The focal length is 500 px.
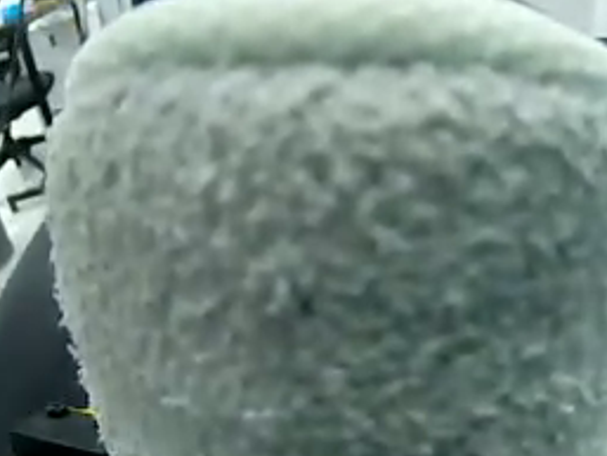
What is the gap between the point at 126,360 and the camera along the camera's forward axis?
0.168 feet

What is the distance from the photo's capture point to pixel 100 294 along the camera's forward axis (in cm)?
5.0

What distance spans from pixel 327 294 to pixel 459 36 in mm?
25

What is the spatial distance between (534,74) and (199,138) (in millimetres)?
30

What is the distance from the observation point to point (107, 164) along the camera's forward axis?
0.045 metres

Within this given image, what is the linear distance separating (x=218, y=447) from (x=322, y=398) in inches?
0.54

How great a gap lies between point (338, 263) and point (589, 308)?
2.6cm

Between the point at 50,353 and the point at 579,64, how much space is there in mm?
190

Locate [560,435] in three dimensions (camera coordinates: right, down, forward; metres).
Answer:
(0.027, 0.023, 0.046)

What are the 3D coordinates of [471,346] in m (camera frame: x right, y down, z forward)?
(0.015, 0.011, 0.043)

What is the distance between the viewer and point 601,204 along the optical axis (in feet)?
0.133

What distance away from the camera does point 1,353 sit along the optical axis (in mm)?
173

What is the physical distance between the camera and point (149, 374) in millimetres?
50

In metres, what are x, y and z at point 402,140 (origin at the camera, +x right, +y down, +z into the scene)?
(0.008, -0.007, 0.039)

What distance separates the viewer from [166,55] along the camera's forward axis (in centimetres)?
4.3

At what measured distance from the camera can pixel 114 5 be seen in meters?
1.934

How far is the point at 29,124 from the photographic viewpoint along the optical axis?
2.374 meters

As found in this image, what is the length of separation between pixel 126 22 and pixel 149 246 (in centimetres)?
2.2
